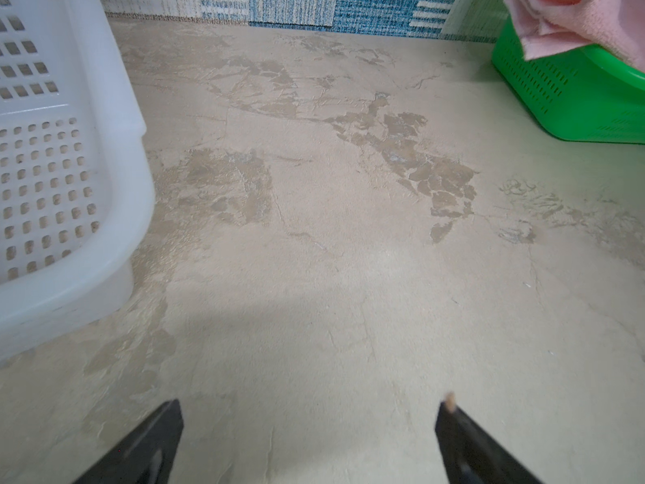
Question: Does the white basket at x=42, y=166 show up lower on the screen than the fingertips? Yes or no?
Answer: No.

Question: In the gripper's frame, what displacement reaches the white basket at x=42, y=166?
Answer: Left: 8.0 in, up: 1.4 in, forward: 6.0 in.

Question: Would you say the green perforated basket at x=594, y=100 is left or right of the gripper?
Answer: Right.

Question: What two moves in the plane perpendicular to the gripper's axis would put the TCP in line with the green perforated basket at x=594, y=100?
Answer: Right: 12.9 in, up: 2.9 in.

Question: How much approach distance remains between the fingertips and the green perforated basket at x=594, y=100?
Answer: 10.7 in.

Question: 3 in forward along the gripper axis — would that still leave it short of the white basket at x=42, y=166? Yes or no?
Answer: Yes.

